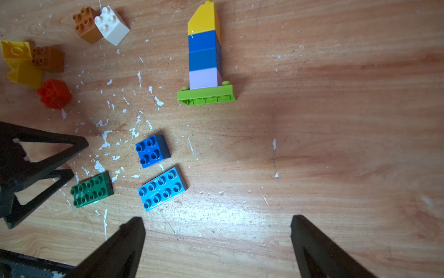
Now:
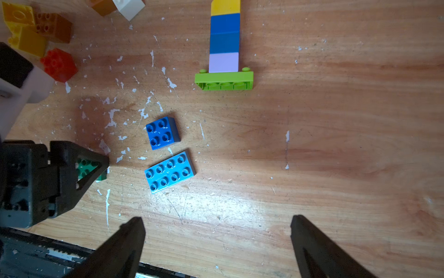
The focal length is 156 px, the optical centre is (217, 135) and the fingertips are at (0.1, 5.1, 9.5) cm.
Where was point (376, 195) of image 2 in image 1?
[371, 199]
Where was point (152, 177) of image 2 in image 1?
[145, 195]
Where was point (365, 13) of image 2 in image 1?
[340, 15]
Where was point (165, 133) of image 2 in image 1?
[154, 151]
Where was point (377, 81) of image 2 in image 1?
[359, 81]
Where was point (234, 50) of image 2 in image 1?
[212, 66]
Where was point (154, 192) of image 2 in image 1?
[148, 210]
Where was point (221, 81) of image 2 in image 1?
[203, 96]
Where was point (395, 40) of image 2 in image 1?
[373, 39]
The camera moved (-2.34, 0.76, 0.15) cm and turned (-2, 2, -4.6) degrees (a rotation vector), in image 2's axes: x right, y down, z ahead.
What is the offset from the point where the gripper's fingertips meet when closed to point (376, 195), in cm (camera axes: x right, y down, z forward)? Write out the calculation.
Same point in image 1: (371, 199)
Lens distortion: small
Without the rotation = (371, 199) rotated by (2, -2, 4.6) degrees = (353, 202)
Shift in x = 353 - 376 = -23 px
Pixels from centre = 353 - 217 = 136 px
Depth = (focal length * move right - pixels from centre * move ahead) / shift = (156 * (-2.34) - 136 * 0.15) / (-23) = (-365.04 - 20.4) / (-23) = -385.44 / (-23) = 16.8 cm
Right of the camera: about 17.3 cm
Down from the camera: about 6.1 cm
Offset = (right, down, depth) - fingertips = (17.3, 6.1, 16.8) - (0.1, 5.1, 9.5) = (17.2, 1.0, 7.3) cm
Is that point where the fingertips would close? no
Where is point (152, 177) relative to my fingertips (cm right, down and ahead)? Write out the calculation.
Same point in image 1: (145, 195)
Lens distortion: small
Without the rotation = (145, 195) rotated by (2, -2, 4.6) degrees = (135, 184)
Shift in x = 135 - 152 = -17 px
Pixels from centre = 135 - 217 = -82 px
Depth = (focal length * move right - pixels from centre * move ahead) / shift = (156 * (-2.34) - (-82) * 0.15) / (-17) = (-365.04 - (-12.3)) / (-17) = -352.74 / (-17) = 20.7 cm
Right of the camera: about -8.7 cm
Down from the camera: about 5.2 cm
Offset = (right, down, depth) - fingertips = (-8.7, 5.2, 20.7) - (0.1, 5.1, 9.5) = (-8.8, 0.1, 11.2) cm
Is that point where the fingertips would close? no
